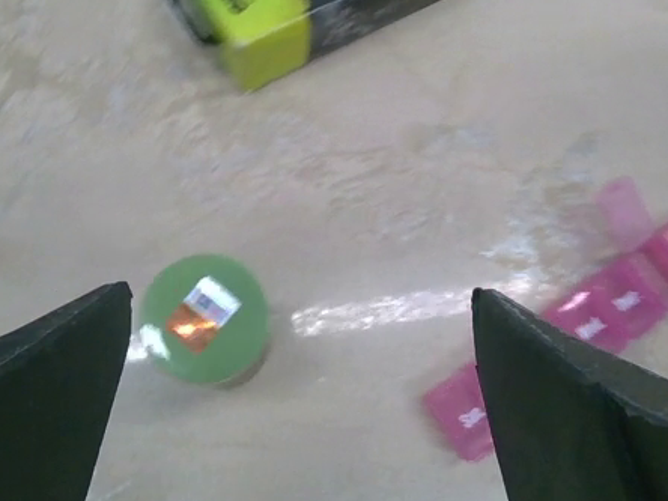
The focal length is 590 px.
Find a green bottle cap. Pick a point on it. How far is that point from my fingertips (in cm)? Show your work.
Where the fingertips would meet: at (299, 297), depth ≈ 14.8 cm
Green bottle cap: at (203, 307), depth ≈ 22.4 cm
Forward = object depth − fingertip depth = 22.4 − 14.8 = 7.6 cm
Right of the fingertips ≈ -4.1 cm
Down from the fingertips ≈ 1.7 cm
Distance = √(forward² + right² + down²) = √(7.6² + (-4.1)² + 1.7²) = 8.8 cm
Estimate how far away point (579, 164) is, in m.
0.38
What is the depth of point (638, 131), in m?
0.39
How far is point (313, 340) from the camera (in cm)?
32.7
